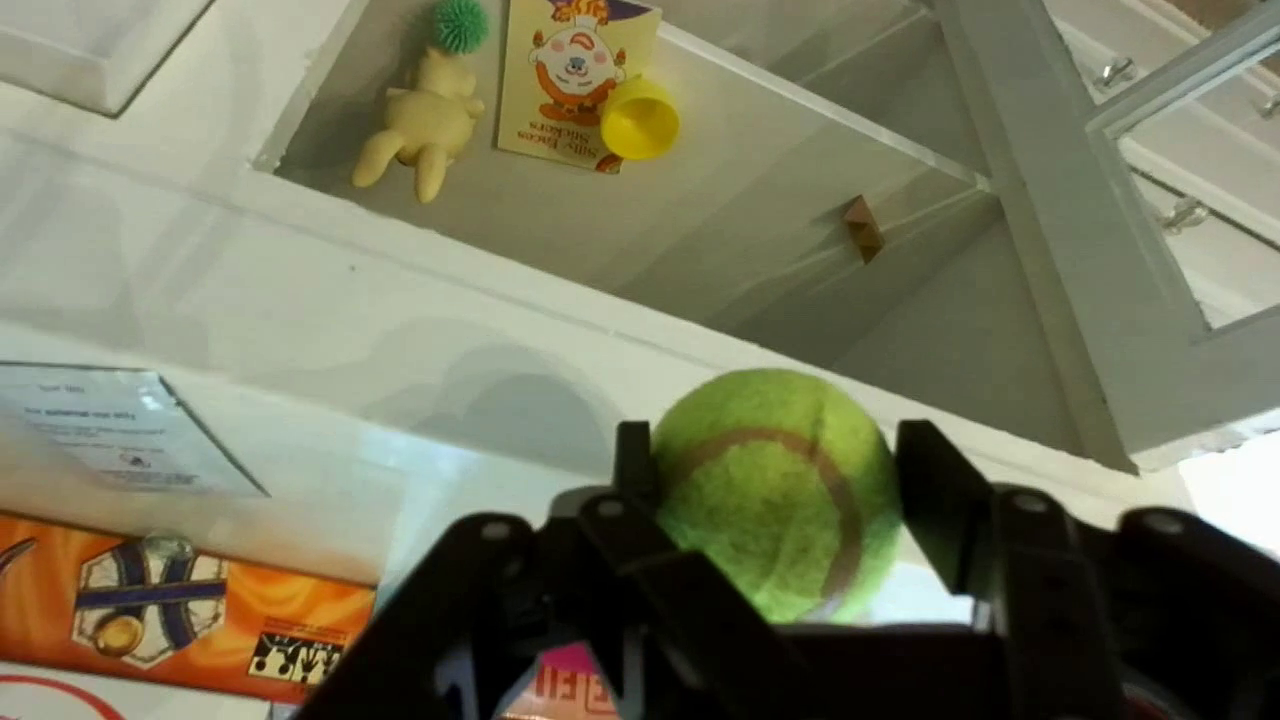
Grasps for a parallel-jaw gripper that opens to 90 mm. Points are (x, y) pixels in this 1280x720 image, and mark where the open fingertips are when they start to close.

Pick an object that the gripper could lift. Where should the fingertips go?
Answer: [[841, 234], [888, 217]]

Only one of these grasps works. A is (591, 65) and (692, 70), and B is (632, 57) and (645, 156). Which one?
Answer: B

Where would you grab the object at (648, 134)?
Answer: [[591, 103], [692, 114]]

